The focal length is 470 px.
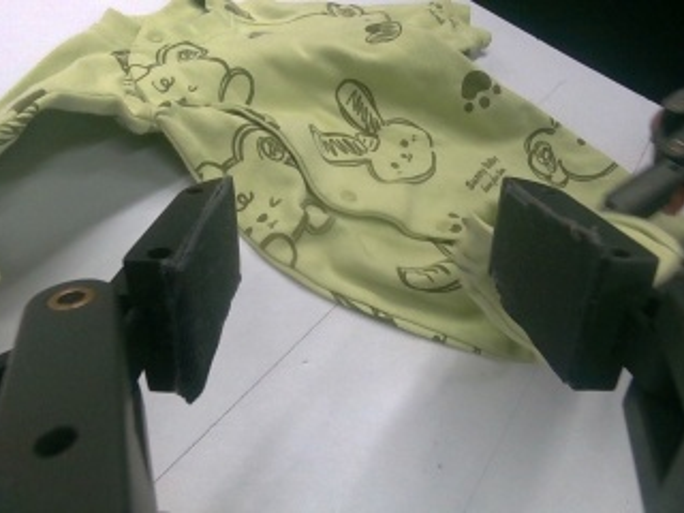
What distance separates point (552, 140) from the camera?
0.29m

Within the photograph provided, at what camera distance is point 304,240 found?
0.752ft

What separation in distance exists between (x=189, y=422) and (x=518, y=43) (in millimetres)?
464

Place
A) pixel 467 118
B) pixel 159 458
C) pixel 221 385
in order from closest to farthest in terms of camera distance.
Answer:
pixel 159 458, pixel 221 385, pixel 467 118

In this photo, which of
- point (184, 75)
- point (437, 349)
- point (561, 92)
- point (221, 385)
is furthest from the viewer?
point (561, 92)

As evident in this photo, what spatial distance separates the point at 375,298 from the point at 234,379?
0.08 m

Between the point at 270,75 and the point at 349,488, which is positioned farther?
the point at 270,75

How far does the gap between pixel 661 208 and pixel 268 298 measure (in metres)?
0.16

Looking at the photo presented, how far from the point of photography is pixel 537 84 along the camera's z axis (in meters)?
0.42

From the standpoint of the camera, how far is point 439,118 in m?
0.29

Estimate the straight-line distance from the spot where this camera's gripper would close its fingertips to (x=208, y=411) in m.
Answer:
0.11

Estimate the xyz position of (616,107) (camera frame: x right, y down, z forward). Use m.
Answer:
(0.256, -0.138, 0.433)

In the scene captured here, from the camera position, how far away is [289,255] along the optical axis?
0.23m

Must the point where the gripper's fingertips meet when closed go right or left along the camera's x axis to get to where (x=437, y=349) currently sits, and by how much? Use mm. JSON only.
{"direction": "right", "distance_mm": 42}

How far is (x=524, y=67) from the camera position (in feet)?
1.43

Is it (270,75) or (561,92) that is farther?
(561,92)

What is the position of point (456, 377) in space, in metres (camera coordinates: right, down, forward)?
(0.052, 0.055, 0.213)

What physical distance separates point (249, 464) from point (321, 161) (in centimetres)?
15.7

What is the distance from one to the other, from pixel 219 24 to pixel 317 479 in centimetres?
29.2

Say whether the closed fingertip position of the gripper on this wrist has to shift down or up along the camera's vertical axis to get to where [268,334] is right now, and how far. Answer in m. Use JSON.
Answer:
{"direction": "down", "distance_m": 0.039}

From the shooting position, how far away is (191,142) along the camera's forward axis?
227mm

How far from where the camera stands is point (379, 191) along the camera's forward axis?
10.19 inches

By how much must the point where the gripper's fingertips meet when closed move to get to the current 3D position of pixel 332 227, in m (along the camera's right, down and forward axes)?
(-0.008, -0.010, 0.126)

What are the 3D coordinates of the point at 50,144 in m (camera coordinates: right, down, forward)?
(-0.150, -0.058, 0.234)

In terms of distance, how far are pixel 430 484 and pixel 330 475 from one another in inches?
1.59

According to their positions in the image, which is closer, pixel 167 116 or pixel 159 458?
pixel 159 458

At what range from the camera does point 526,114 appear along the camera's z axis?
11.46 inches
